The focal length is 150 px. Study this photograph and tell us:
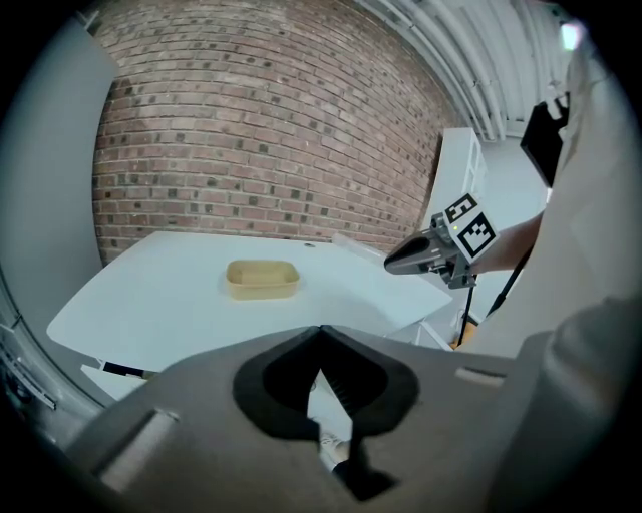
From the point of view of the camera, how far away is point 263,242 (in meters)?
0.65

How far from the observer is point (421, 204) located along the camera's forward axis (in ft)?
4.00

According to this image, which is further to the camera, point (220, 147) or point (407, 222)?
point (407, 222)

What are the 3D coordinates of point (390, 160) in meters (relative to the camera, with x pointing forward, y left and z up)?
(0.882, -0.465, 0.637)

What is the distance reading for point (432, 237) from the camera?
234 mm

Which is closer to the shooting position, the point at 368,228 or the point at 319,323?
the point at 319,323

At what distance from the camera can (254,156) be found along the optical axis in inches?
21.98

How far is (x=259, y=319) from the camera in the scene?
0.28m

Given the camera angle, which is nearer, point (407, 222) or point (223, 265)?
point (223, 265)

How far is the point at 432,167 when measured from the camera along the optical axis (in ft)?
3.66

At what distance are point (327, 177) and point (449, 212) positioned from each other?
670 millimetres

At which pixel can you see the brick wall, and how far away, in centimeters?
[260, 131], 52.0 centimeters

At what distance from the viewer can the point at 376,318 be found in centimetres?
36.2

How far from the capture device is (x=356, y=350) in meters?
0.07

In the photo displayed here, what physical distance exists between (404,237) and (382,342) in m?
1.40

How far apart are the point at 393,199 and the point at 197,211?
1.21m

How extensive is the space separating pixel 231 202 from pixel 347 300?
622 mm

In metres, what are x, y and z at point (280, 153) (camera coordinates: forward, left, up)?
(0.600, 0.190, 0.457)
